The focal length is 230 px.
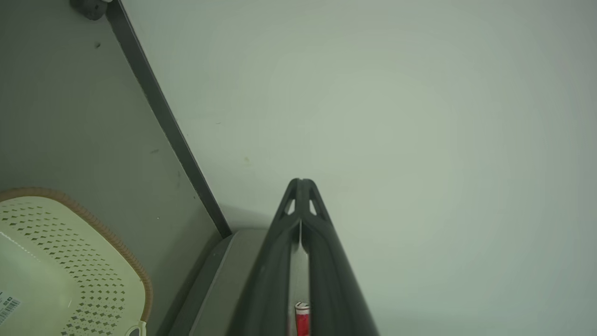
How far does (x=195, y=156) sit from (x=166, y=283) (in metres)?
0.361

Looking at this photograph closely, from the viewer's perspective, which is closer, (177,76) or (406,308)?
(177,76)

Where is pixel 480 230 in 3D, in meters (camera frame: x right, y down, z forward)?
(0.554, 0.160, 0.672)

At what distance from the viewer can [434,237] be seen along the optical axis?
0.726 m

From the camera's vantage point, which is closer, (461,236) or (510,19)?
(510,19)

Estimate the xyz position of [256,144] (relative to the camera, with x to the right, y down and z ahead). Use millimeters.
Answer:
(-109, -87, 591)

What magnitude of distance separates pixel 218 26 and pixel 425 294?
1.092 meters

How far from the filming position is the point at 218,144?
59.6 centimetres

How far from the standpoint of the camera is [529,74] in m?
0.460

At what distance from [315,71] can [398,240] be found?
0.584m

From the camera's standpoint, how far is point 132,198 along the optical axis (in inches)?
21.30

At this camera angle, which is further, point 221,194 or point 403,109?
point 221,194

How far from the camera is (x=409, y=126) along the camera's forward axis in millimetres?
546

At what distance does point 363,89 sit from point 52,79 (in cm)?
61.2

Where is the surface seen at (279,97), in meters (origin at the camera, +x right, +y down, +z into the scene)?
(-0.043, -0.187, 0.525)

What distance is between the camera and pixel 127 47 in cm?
47.6

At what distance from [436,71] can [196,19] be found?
512mm

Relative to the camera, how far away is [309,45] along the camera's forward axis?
18.32 inches

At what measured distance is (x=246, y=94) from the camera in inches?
20.65

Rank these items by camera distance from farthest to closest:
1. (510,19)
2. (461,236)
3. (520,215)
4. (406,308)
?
(406,308) > (461,236) > (520,215) > (510,19)

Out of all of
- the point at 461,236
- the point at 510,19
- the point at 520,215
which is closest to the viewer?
the point at 510,19

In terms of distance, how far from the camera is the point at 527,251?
0.647 meters

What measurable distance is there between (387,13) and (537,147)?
500 millimetres
